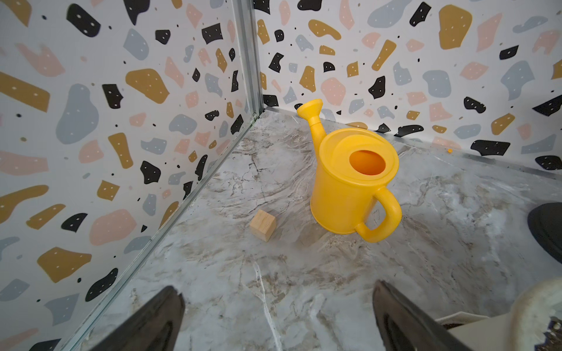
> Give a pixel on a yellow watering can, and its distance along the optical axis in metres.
349,188, 0.230 m
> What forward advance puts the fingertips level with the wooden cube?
0.174 m
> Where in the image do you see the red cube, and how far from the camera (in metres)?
no red cube in this image
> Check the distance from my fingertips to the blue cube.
not in this picture
